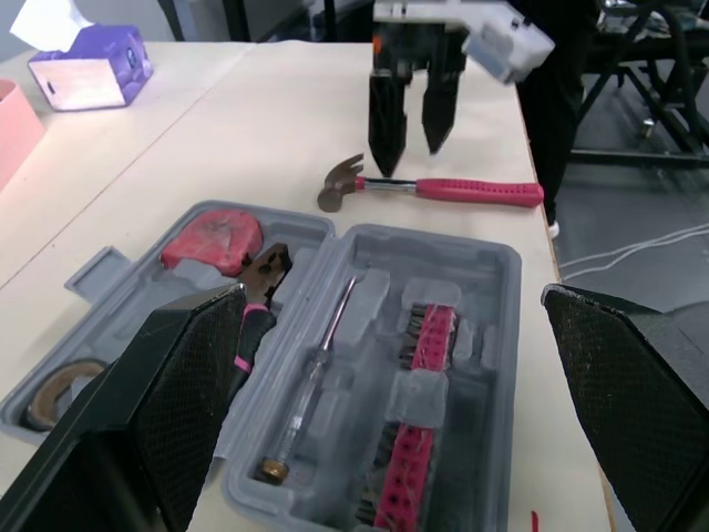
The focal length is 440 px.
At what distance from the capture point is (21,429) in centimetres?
21.1

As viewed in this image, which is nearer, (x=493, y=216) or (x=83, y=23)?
(x=493, y=216)

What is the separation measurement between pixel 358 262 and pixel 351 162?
0.437 feet

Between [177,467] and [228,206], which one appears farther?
[228,206]

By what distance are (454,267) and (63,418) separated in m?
0.256

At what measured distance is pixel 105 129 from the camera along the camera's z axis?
0.498 meters

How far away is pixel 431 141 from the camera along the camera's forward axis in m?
0.370

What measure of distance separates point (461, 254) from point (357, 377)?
11.5 centimetres

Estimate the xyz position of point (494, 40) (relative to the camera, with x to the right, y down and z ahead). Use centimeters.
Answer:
(8.3, -13.2, 25.7)

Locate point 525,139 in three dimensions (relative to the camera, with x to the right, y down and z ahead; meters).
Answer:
(0.175, -0.128, 0.444)

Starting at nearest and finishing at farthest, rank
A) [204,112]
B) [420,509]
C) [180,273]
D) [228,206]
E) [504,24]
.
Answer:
1. [420,509]
2. [504,24]
3. [180,273]
4. [228,206]
5. [204,112]

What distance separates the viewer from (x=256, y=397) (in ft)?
0.713

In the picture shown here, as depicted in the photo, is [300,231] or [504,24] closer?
[504,24]

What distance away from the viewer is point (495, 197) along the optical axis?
36.0 centimetres

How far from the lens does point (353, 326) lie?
25.3 centimetres

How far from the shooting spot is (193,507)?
0.072m

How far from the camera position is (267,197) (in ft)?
1.222

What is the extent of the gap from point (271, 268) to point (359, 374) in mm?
96

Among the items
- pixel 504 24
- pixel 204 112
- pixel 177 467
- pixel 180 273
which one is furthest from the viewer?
pixel 204 112

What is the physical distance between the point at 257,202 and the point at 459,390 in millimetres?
228

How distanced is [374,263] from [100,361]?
17.4 centimetres

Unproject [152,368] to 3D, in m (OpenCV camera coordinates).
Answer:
(-0.029, 0.015, 0.062)

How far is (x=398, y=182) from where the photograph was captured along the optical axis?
37.4 cm
